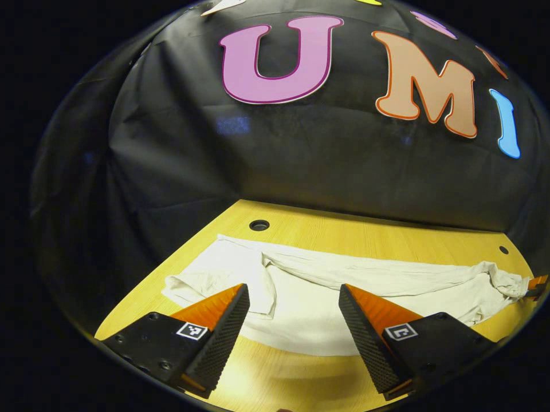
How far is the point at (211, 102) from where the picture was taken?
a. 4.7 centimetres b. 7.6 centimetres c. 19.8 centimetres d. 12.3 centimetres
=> d. 12.3 centimetres
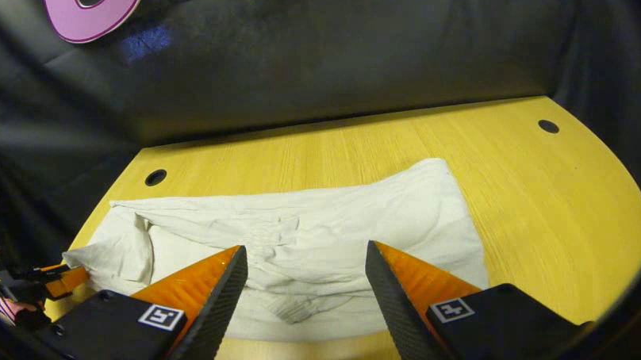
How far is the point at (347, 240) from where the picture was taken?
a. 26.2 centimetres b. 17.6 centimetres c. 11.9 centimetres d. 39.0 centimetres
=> a. 26.2 centimetres
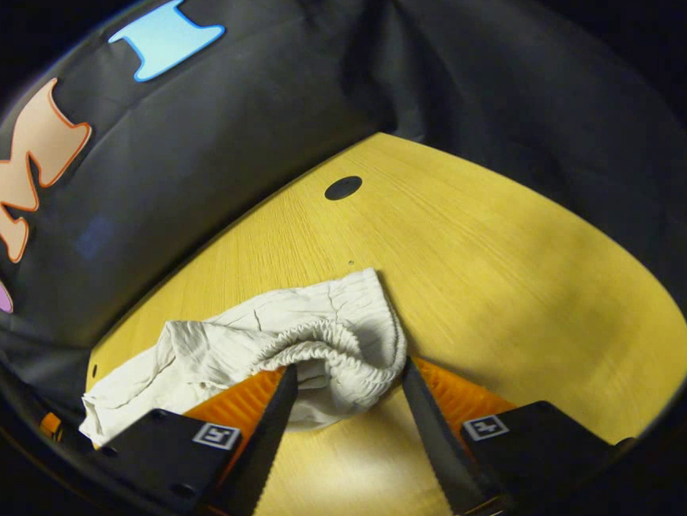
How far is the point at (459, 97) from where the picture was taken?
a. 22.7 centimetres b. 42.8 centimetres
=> b. 42.8 centimetres
